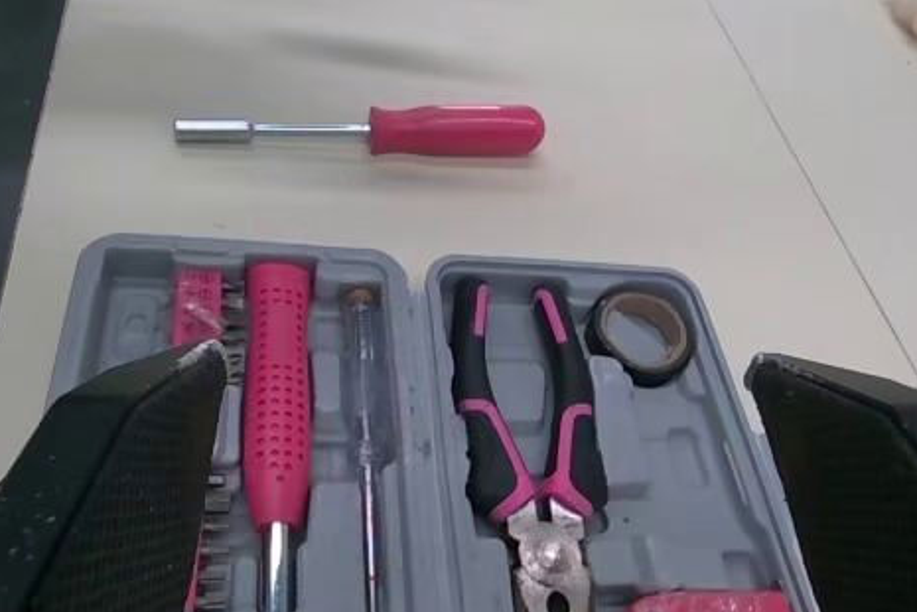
<question>In a coordinate system for this image where y increases upward, would the thin screwdriver at (436,129) get a lower y value than the tape roll at (628,301)?</question>
<answer>no</answer>
<question>Cutting away the image from the top down, is the thin screwdriver at (436,129) gone before the tape roll at (628,301)?</question>
<answer>yes</answer>
